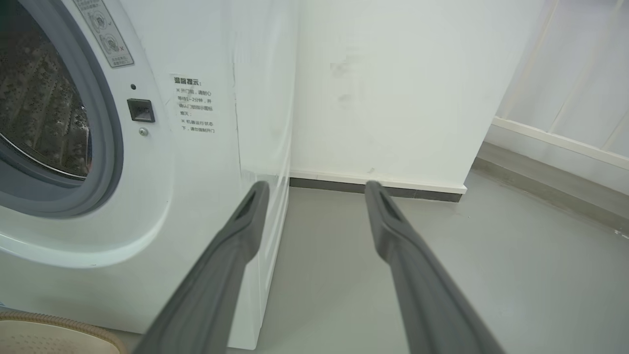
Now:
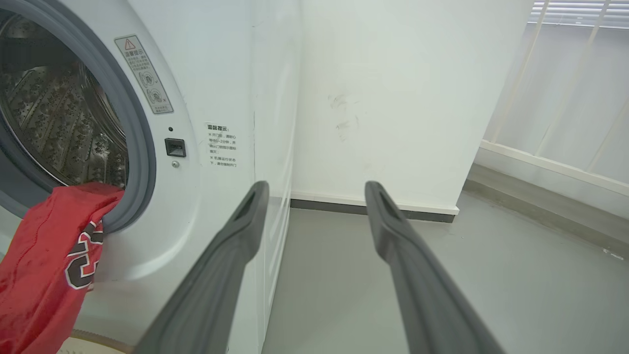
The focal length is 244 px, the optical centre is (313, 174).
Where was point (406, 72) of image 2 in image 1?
[416, 36]
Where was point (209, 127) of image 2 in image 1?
[176, 80]
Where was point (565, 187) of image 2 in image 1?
[577, 166]
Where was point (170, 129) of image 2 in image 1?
[132, 86]
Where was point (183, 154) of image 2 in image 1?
[151, 119]
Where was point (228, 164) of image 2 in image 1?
[205, 130]
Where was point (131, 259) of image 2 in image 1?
[107, 243]
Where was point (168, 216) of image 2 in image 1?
[143, 194]
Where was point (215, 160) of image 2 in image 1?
[188, 124]
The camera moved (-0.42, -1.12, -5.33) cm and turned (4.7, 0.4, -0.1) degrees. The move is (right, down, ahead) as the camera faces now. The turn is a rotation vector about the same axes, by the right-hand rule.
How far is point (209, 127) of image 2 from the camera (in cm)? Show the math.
Match in image 1: (176, 80)
Lens distortion: small
With the camera's turn undone = (176, 80) rotated by (-4.7, -0.4, 0.1) degrees = (178, 102)
Disparity in x = 178 - 209 = -31 px
Pixels from centre = 178 - 313 = -135 px
Depth = (focal length · move right - pixels from centre · move ahead) / disparity = (244 · (-0.42) - (-135) · (-5.33)) / (-31) = (-102.48 - 719.55) / (-31) = -822.03 / (-31) = 26.5 cm
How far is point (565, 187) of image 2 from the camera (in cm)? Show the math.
Match in image 1: (577, 166)
Lens distortion: too large to triangulate
Depth by eye ≈ 128.0 cm
